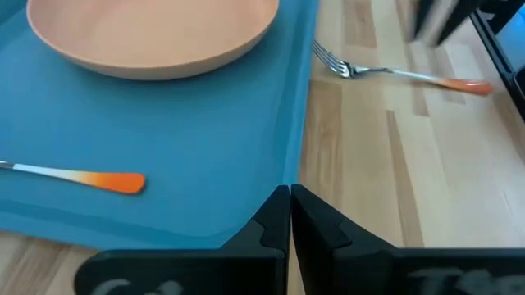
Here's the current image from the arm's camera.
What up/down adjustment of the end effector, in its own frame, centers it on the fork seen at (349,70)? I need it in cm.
Up by 3.8 cm.
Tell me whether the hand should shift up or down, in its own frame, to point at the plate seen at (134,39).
Up.
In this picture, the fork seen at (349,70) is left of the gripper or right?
Right.
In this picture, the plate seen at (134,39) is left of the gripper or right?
Left.
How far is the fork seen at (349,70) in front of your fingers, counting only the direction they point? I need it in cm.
About 21.4 cm.
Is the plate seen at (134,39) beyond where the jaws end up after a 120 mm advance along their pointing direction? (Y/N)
Y.
